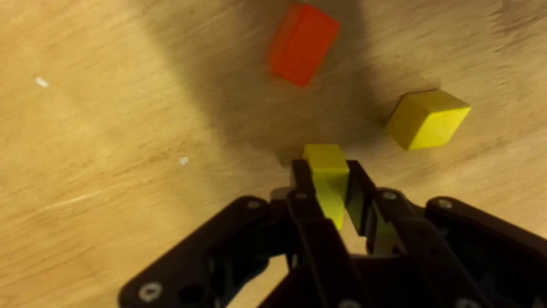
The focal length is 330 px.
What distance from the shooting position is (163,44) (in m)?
0.152

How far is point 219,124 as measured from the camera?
0.568ft

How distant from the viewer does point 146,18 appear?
0.146 m

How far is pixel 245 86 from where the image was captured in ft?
0.540

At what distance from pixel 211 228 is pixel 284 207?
34 mm

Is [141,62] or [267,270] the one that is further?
[267,270]

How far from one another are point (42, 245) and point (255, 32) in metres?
0.182

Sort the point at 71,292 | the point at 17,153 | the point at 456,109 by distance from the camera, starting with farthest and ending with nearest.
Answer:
the point at 71,292 → the point at 17,153 → the point at 456,109

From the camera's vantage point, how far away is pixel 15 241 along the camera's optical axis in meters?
0.198

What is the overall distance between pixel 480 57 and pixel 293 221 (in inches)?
5.37

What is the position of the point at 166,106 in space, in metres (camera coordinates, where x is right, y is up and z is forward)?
(-0.054, 0.024, 0.166)

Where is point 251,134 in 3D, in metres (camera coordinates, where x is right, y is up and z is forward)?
(-0.012, 0.011, 0.177)

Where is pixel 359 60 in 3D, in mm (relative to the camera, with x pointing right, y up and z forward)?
(43, 47, 163)

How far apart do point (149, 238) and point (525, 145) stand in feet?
0.773

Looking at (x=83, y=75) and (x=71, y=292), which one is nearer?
(x=83, y=75)

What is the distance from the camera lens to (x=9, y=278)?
0.210 m

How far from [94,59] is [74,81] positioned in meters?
0.016

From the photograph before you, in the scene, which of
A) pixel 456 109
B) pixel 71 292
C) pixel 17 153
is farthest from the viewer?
pixel 71 292

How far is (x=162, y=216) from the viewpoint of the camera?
0.649 feet

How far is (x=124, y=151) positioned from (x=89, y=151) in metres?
0.018

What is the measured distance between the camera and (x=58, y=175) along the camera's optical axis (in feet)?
0.587

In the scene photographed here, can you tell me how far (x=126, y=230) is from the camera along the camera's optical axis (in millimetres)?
200
